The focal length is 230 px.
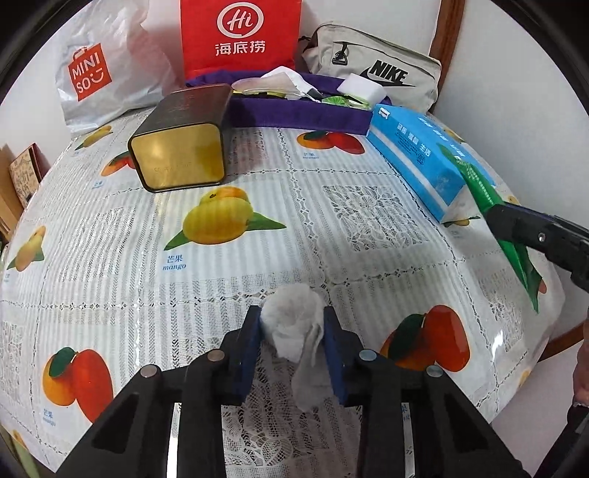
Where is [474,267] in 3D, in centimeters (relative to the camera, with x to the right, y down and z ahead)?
(17.3, 1.2, 16.0)

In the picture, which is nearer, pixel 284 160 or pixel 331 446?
pixel 331 446

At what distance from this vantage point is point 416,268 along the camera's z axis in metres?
0.154

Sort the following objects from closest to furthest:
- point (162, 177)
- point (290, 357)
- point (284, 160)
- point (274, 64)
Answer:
point (290, 357), point (162, 177), point (284, 160), point (274, 64)

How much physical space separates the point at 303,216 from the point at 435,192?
0.133 meters

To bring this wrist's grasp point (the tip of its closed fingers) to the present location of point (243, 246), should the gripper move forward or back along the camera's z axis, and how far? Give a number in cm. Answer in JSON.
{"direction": "forward", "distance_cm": 2.0}

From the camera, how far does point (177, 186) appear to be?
177mm

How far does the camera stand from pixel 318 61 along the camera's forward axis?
35.4cm

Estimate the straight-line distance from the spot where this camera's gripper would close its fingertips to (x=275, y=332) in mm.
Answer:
28

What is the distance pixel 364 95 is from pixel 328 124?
0.130m

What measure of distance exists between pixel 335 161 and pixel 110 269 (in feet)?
0.759

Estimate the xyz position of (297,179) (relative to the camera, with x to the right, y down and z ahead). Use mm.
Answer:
(7, -69, 197)

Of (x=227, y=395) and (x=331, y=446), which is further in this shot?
(x=331, y=446)

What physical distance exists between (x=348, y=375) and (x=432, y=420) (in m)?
0.035

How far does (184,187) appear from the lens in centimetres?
18.0

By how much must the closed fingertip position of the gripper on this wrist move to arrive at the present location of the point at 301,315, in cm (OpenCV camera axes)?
(0.5, -0.6, -2.4)

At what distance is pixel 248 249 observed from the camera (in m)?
0.150

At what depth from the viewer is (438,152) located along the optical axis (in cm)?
16.2

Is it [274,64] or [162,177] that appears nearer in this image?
[162,177]

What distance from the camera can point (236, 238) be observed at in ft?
0.505

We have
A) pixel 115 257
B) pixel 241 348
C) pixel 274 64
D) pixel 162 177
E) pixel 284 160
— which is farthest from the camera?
pixel 274 64

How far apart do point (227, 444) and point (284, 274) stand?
10.9 centimetres

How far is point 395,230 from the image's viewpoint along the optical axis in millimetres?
173

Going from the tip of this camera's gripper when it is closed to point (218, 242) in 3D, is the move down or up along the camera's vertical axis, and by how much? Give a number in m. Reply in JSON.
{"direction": "up", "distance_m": 0.044}

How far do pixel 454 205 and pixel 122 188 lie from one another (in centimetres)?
32.8

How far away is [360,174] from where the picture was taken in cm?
21.3

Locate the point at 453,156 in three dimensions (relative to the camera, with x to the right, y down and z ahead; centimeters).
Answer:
(15.6, -9.5, 15.9)
